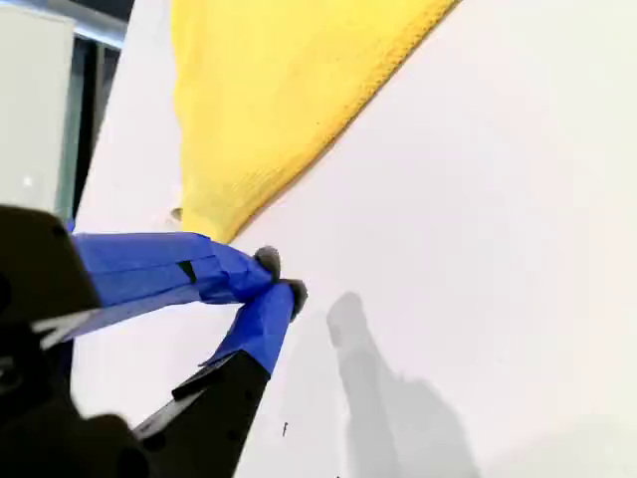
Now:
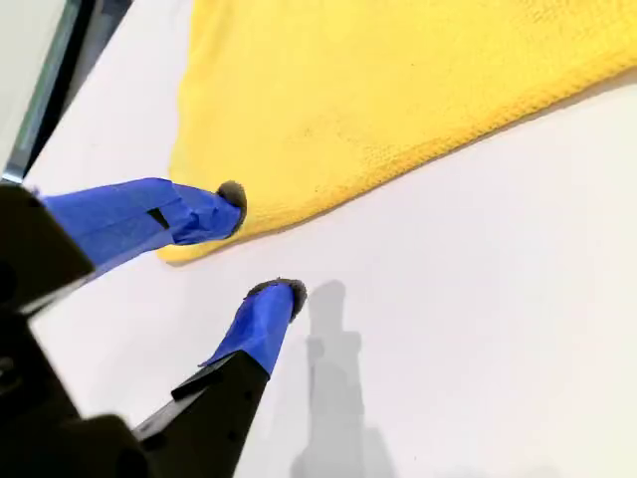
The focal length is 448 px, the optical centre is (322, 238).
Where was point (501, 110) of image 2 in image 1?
out of view
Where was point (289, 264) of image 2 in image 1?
[307, 213]
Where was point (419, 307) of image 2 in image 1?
[448, 197]
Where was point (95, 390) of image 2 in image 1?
[160, 408]
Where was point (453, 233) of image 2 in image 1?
[465, 104]
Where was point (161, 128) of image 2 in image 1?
[169, 142]
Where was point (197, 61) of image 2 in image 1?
[185, 64]
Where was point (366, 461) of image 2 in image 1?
[432, 383]
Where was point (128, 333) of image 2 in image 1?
[178, 341]
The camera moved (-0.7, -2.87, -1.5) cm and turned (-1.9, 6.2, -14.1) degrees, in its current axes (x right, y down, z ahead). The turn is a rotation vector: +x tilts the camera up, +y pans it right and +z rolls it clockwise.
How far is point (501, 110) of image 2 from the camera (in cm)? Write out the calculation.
Match in image 1: out of view, so can't triangulate
Depth ≈ 13.2 cm
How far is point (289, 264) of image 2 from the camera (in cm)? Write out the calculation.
Match in image 1: (307, 213)
Lens distortion: small
Corrected for the turn = (307, 213) rotated by (1.9, -6.2, 14.1) degrees = (267, 189)
Parallax in y = 189 - 264 = -75 px
Pixels from centre = 189 - 238 = -49 px
Depth = (focal length * move down - pixels from centre * move ahead) / parallax = (448 * (-2.87) - (-49) * (-1.5)) / (-75) = (-1285.76 - 73.5) / (-75) = -1359.26 / (-75) = 18.1 cm
